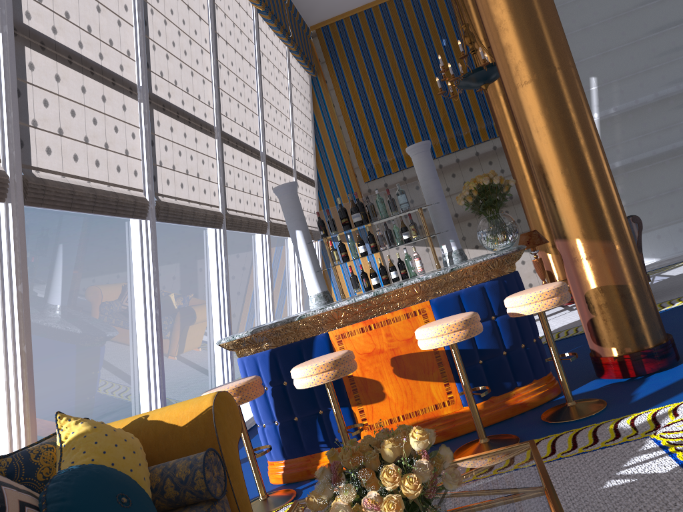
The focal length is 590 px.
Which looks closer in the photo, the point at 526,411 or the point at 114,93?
the point at 526,411

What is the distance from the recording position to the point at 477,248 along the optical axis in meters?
10.3

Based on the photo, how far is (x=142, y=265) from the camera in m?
4.78

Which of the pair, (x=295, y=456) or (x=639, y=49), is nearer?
(x=295, y=456)

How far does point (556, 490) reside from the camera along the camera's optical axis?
2599 millimetres

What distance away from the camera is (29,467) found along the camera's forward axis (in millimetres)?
2276

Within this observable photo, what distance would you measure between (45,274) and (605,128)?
67.9 feet

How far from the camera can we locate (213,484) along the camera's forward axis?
2.53 metres

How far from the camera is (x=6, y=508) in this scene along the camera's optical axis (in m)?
1.83

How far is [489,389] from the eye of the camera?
11.2 feet

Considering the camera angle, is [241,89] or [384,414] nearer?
[384,414]

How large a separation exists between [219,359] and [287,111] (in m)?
4.42

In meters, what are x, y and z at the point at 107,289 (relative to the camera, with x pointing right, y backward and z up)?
(-10.05, -24.12, -1.09)

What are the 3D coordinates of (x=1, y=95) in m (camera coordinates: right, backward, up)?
(-1.97, -3.30, 0.93)

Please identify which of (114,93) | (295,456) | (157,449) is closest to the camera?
(157,449)

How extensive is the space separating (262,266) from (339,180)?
3.43m

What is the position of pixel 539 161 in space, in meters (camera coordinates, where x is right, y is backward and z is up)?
(1.28, -4.09, 0.70)

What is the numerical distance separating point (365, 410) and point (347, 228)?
1.79 metres

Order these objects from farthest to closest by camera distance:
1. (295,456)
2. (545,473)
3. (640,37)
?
(640,37) > (295,456) > (545,473)

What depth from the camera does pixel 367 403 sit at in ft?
12.8

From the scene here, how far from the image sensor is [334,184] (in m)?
10.7

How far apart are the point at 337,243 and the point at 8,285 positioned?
2.68 metres

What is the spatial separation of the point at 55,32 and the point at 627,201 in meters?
8.72
